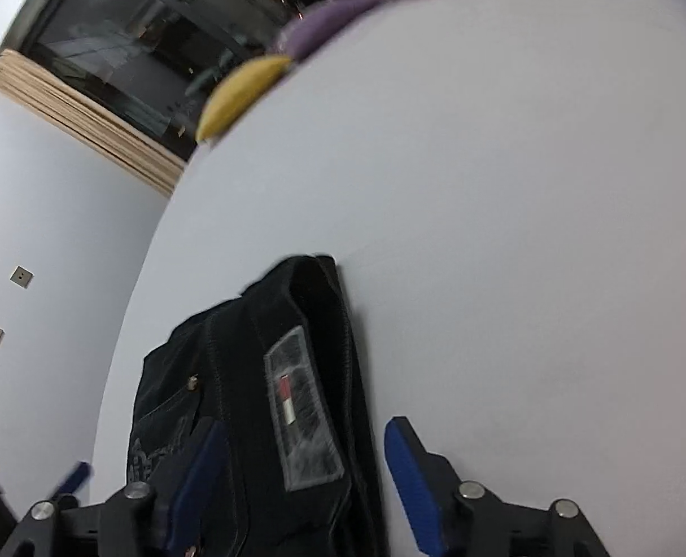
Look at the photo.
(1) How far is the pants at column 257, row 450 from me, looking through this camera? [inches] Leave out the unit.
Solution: 7.0
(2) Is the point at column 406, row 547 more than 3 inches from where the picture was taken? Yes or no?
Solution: yes
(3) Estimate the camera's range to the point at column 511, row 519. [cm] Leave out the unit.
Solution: 6.5
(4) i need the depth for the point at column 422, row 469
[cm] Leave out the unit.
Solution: 8.5
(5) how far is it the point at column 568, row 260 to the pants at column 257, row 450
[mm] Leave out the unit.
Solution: 203
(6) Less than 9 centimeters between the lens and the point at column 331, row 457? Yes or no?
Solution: no
